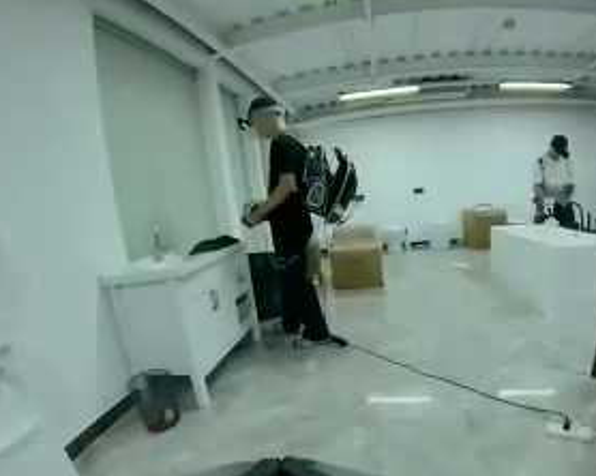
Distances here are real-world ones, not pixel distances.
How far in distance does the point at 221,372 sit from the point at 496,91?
19.334 ft

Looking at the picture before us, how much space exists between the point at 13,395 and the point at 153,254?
1521mm

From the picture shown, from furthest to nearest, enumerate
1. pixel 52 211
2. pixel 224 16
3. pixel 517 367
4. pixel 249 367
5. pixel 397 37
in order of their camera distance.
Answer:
1. pixel 397 37
2. pixel 224 16
3. pixel 249 367
4. pixel 517 367
5. pixel 52 211

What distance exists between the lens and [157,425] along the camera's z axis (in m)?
1.408

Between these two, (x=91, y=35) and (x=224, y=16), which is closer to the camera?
(x=91, y=35)

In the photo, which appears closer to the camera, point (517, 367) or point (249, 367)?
point (517, 367)

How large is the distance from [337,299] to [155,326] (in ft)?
7.014

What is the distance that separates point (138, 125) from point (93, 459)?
2.224 meters

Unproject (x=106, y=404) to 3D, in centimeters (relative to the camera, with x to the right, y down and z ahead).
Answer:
(-105.3, 87.1, 144.8)

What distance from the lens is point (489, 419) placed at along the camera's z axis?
121.9 cm

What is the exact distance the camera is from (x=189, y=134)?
10.007 ft

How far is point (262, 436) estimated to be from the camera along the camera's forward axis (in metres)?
1.320

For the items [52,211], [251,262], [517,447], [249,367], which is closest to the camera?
[517,447]

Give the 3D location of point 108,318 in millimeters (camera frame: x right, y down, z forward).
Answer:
(-1057, 417, 1601)

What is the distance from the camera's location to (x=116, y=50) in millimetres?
2106

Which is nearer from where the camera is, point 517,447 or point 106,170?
point 517,447

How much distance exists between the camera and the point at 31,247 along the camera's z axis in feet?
4.005

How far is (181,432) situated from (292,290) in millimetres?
1154

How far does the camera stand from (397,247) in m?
5.612

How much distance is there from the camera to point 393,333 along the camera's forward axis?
2319 millimetres

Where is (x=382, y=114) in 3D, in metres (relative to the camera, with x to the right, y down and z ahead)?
(1.411, -2.092, 5.395)

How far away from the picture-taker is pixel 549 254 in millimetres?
2229

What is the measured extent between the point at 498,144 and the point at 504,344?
4.429 metres
